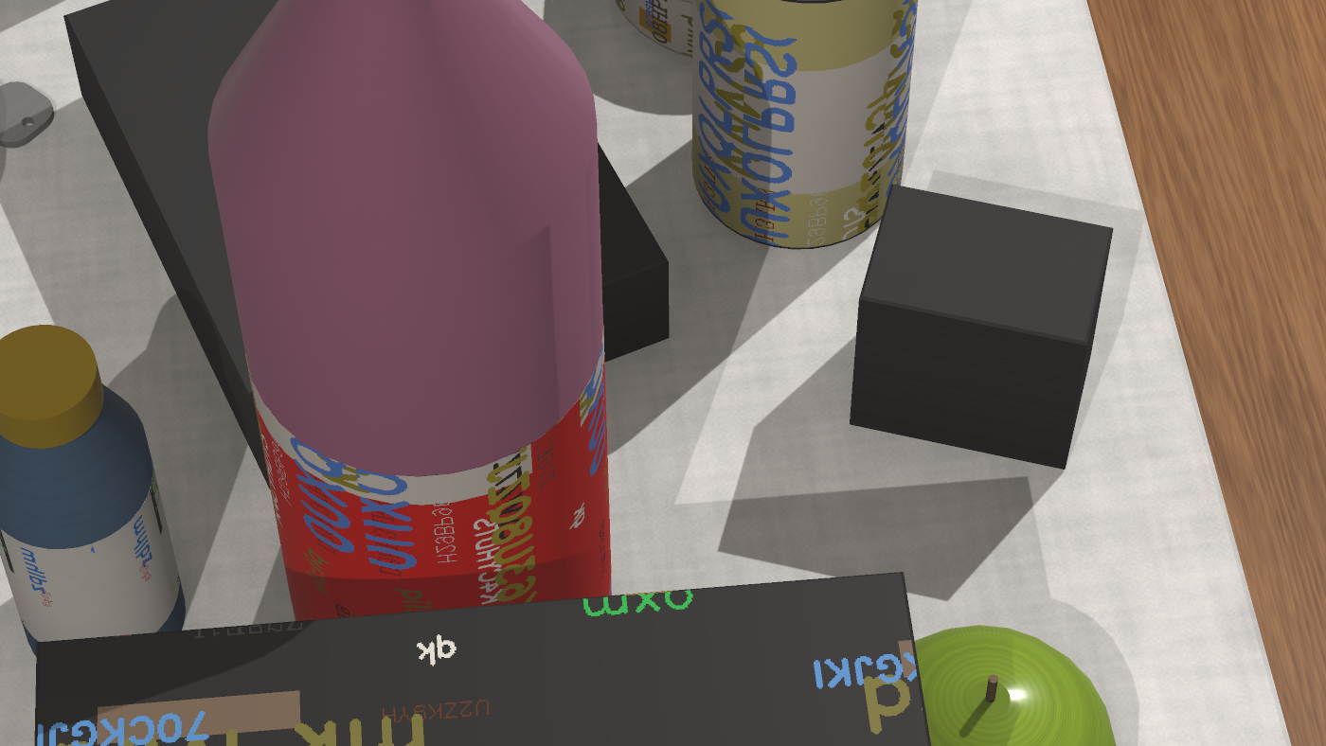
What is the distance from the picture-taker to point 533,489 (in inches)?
31.34

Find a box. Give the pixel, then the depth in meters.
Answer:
[977,325], 0.914 meters

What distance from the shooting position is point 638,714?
0.727 metres

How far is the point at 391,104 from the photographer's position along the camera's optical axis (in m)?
0.693

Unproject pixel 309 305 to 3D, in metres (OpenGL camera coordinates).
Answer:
(-0.079, 0.015, -0.727)

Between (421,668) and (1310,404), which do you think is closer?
(421,668)

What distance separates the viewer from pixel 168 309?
99.6cm

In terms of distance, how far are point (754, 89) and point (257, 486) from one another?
187mm

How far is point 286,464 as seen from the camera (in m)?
0.798

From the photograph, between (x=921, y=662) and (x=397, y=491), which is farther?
(x=921, y=662)

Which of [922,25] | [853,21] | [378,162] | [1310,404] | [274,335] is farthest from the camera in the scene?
[1310,404]

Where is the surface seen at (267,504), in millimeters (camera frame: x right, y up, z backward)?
(-116, -38, -955)

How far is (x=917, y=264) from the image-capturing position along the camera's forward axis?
3.033ft

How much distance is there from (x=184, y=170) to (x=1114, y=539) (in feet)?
0.975

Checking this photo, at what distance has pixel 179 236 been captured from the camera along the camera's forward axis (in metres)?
0.962

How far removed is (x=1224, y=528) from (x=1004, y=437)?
69 mm

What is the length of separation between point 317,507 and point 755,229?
241 mm

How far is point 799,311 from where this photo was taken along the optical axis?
995 millimetres
